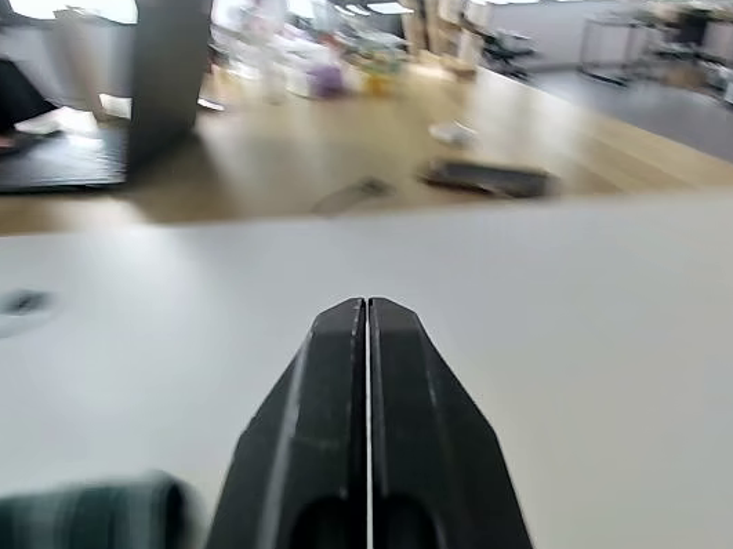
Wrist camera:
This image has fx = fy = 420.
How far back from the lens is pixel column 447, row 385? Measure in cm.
6.7cm

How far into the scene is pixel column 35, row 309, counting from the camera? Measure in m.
0.286m

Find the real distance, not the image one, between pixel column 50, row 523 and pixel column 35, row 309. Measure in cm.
20.3cm

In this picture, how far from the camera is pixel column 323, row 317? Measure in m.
0.085m

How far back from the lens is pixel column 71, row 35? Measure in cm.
93.4cm

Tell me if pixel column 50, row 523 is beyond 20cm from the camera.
nope

